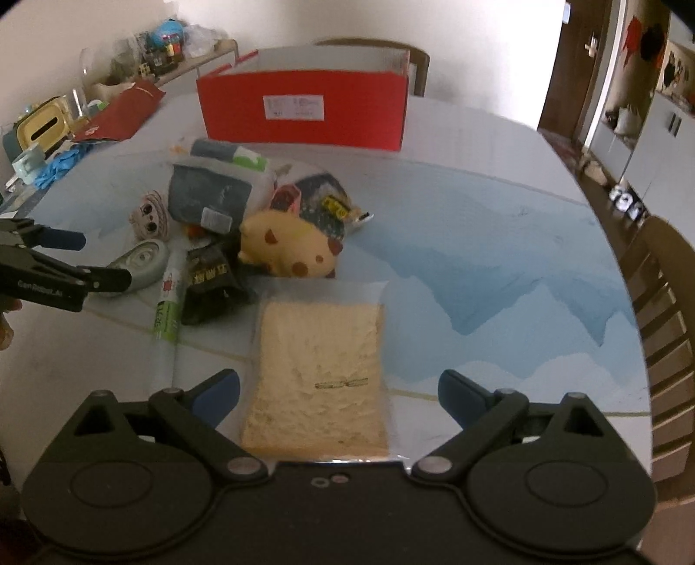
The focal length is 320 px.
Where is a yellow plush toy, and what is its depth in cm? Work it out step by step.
Position in the image: (278, 242)
Opposite edges: (240, 232), (335, 259)
Size in the image = √((335 - 240)² + (259 - 232)²) = 99 px
True size ≈ 7.2 cm
Depth = focal length · true size / size in the image = 320 · 7.2 / 99 = 23.3 cm
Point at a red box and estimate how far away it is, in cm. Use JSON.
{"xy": [326, 94], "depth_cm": 33.3}
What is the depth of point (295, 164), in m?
0.364
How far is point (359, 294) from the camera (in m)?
0.241
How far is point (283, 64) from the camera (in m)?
0.469
